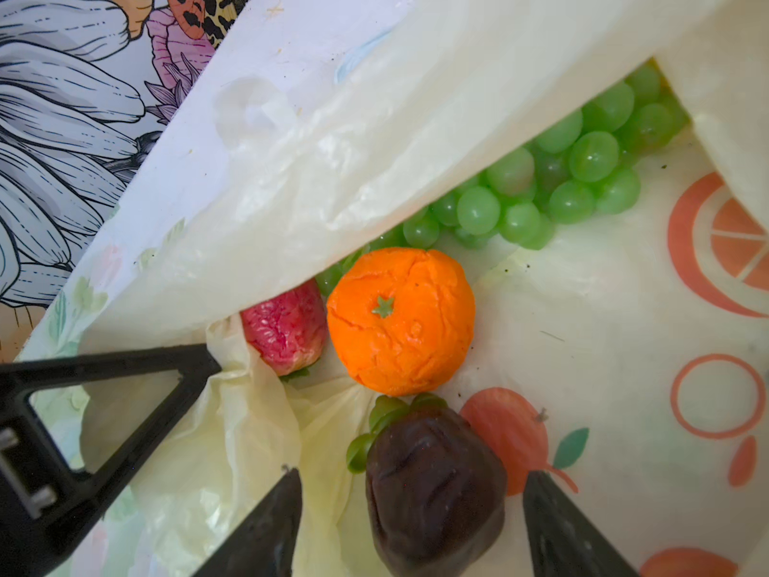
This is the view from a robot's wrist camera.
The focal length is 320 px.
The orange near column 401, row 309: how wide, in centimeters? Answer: 6.4 centimeters
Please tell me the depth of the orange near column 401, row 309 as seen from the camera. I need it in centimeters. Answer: 13.3 centimeters
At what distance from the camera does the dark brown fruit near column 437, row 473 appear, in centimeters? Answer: 11.0 centimeters
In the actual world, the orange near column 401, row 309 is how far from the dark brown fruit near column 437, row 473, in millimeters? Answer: 58 millimeters
